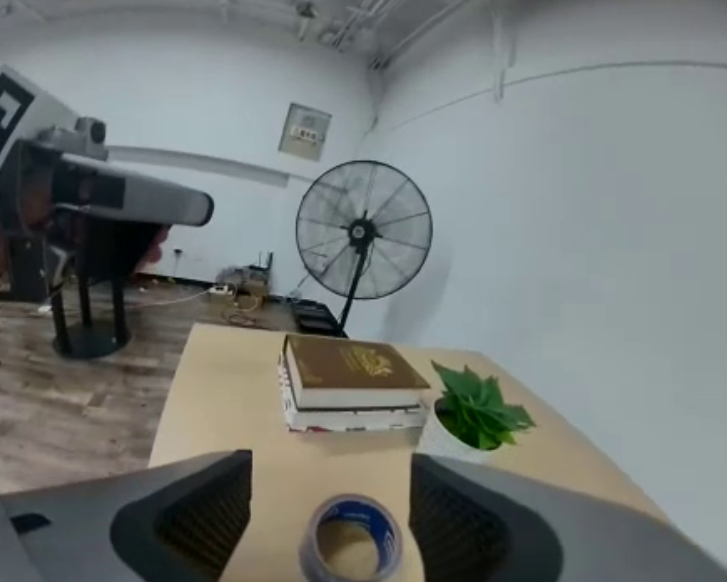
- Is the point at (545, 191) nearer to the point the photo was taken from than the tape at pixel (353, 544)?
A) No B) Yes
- A
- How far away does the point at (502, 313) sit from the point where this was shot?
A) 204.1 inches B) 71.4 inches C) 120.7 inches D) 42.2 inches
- D
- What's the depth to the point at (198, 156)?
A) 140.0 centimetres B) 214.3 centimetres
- B
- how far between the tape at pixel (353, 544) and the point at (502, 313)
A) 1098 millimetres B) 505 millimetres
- A
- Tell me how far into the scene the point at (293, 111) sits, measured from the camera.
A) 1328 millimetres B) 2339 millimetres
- B
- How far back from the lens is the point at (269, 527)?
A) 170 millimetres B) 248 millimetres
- A
